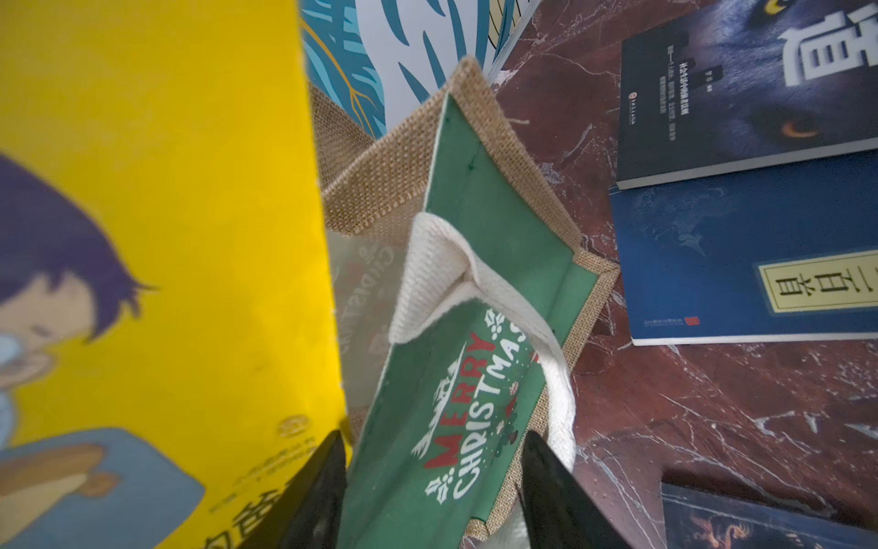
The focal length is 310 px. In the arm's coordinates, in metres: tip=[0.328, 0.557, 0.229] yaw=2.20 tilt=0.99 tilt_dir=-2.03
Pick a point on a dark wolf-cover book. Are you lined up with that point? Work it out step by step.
Dark wolf-cover book: at (751, 83)
Where the gripper would land if lowered straight down: (578, 417)
Gap right in the picture ≈ 0.157 m
Gap up in the picture ≈ 0.214 m
Picture right, in the arm's axes = (cos(yaw), sin(yaw)) = (cos(2.20), sin(2.20)) = (-0.589, 0.808)
Picture up, in the arm's axes = (-sin(yaw), cos(yaw)) = (-0.808, -0.589)
Move = gap right * picture right + gap up * picture up = 0.157 * (-0.589, 0.808) + 0.214 * (-0.808, -0.589) = (-0.265, 0.001) m
Goal = tip + move = (0.328, 0.557) + (-0.265, 0.001) = (0.063, 0.558) m
Length of the move = sqrt((-0.265)^2 + 0.001^2) = 0.265 m
Lined up (within 0.02 m)? 0.265 >= 0.02, so no
